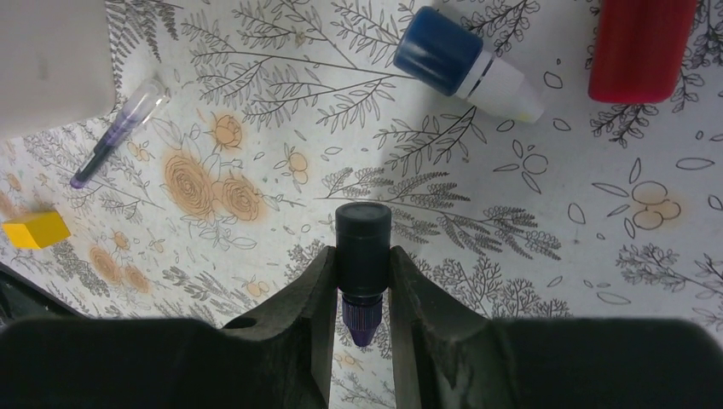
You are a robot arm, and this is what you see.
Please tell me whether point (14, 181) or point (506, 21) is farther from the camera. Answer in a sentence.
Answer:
Point (14, 181) is the more distant one.
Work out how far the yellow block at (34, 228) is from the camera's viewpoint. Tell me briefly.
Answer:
Depth: 30.8 cm.
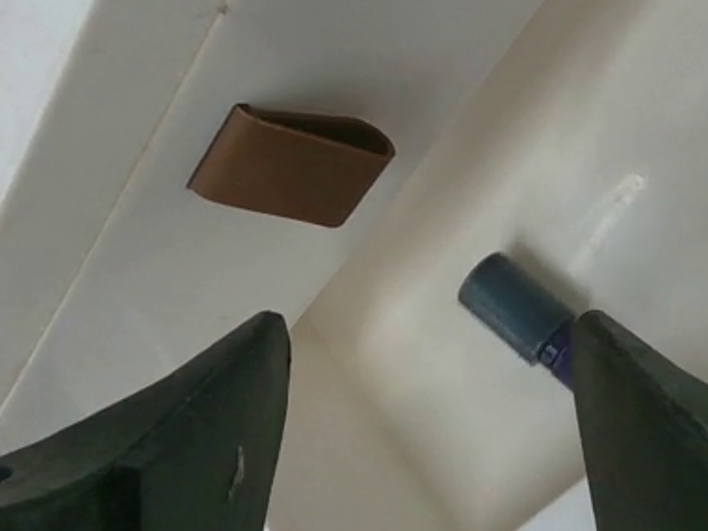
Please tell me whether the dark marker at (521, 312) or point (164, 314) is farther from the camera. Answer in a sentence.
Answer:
The dark marker at (521, 312) is the more distant one.
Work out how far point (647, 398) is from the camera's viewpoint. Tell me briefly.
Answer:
Depth: 9.6 cm.
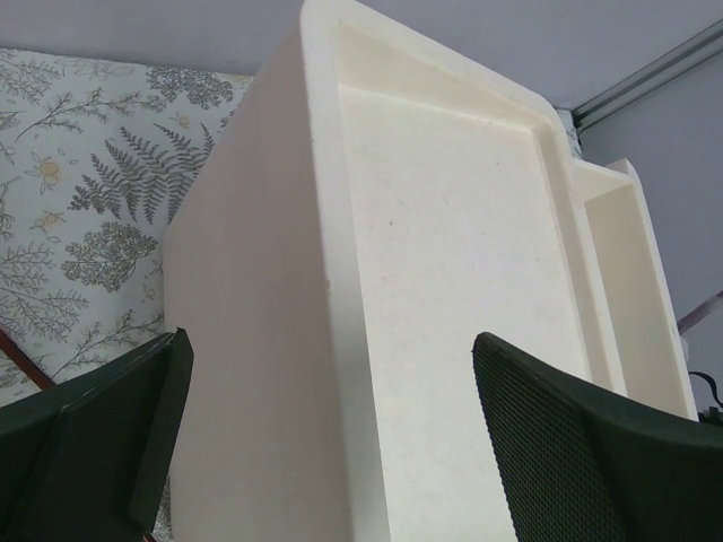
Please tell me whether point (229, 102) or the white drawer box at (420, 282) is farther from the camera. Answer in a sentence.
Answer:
Point (229, 102) is the more distant one.
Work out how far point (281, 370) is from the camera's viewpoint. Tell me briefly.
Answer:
Depth: 18.6 cm.
